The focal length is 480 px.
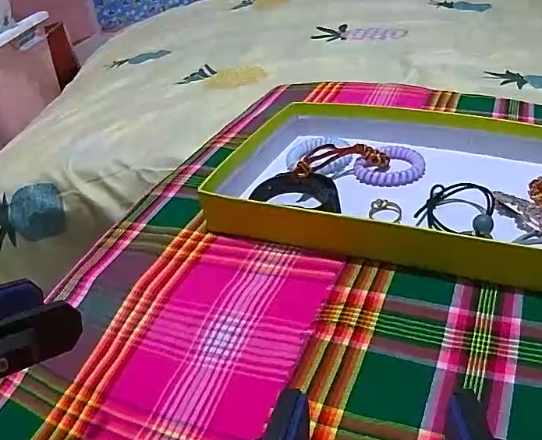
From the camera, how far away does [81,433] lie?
0.224 metres

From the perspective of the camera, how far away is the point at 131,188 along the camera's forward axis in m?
0.627

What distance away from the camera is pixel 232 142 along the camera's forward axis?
0.447 meters

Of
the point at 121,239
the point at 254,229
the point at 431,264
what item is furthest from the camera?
the point at 121,239

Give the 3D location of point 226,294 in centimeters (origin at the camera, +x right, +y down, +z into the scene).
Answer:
(-2.7, 4.4, 28.5)

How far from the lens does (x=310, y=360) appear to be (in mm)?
235

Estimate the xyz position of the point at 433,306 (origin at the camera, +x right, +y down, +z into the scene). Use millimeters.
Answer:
(87, 46, 245)

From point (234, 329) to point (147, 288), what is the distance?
0.075m

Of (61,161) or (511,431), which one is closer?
(511,431)

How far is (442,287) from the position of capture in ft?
0.839

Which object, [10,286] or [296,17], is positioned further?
[296,17]

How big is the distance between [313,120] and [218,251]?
6.51 inches

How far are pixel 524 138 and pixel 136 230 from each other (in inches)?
12.11

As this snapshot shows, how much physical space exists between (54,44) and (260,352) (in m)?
1.361

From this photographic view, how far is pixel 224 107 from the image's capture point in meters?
0.707

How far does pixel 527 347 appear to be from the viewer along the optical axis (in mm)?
209

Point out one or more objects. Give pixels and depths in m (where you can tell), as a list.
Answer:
- small ring [383,206]
- plaid-covered table [533,369]: 0.198 m
- pineapple-print sheet [377,26]: 0.981 m
- shallow yellow box [416,260]: 0.265 m
- bead [483,223]: 0.272 m
- black band [304,185]

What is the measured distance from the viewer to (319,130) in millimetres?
424
